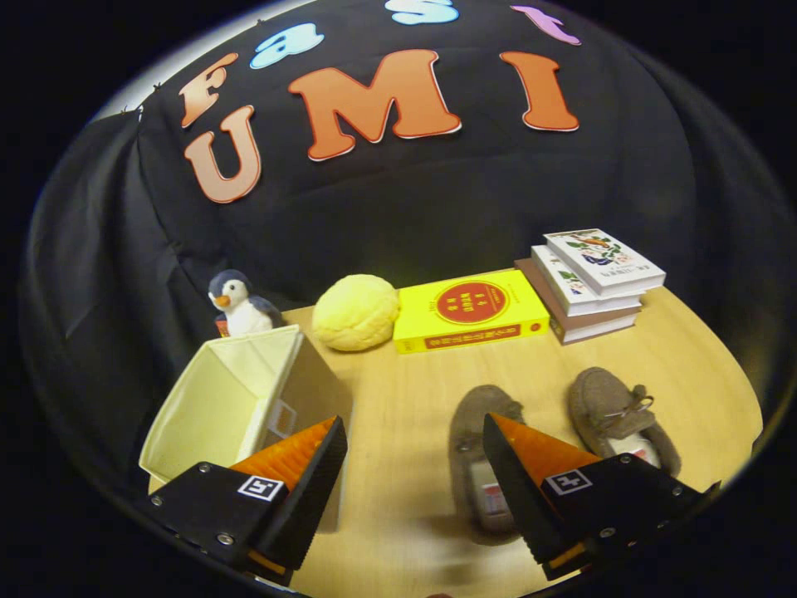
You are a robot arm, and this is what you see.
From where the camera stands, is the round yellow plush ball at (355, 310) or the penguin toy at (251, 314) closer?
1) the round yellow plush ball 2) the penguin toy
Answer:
1
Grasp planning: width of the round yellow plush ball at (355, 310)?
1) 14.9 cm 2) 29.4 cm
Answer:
1
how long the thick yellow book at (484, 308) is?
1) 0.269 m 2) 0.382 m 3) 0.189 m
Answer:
1
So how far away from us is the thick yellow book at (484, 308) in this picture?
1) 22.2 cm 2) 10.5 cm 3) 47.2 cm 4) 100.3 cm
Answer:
3
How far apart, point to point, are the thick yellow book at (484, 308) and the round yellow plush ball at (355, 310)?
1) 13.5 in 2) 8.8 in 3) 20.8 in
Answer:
2
